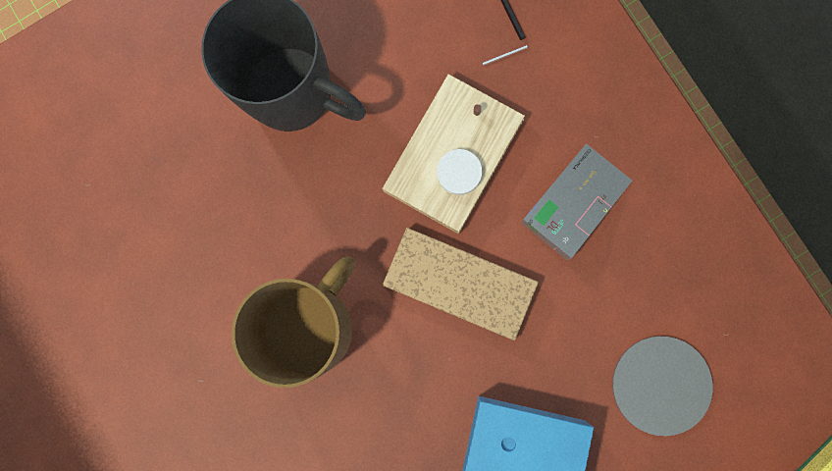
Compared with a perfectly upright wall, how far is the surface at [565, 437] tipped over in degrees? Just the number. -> 90
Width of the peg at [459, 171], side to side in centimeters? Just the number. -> 3.9
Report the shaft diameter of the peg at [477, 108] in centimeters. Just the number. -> 0.7
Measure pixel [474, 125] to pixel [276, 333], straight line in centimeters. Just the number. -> 25.8
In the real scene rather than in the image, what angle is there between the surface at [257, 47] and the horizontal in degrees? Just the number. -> 85
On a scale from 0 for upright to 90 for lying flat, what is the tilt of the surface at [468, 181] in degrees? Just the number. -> 90
